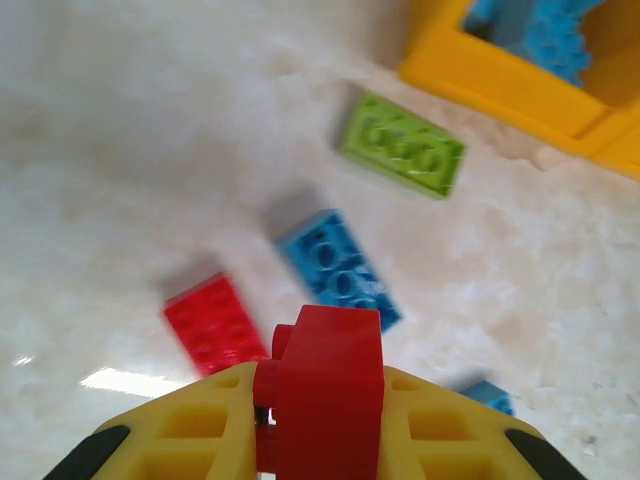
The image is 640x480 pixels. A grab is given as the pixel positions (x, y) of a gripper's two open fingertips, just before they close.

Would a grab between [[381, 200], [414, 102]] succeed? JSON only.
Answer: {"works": true}

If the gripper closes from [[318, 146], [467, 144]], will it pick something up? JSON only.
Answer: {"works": true}

